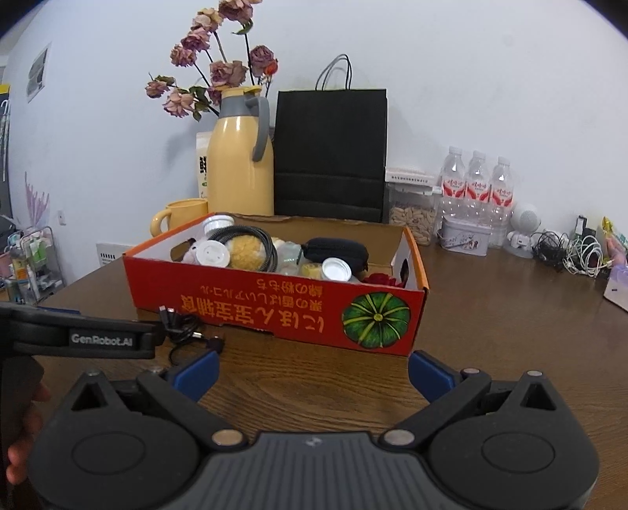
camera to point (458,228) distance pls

Roughly 0.542 meters

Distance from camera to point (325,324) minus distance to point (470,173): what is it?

Roughly -0.324 meters

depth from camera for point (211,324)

Roughly 0.293 meters

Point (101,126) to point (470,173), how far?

Roughly 1.331 meters

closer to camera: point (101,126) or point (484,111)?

Point (484,111)

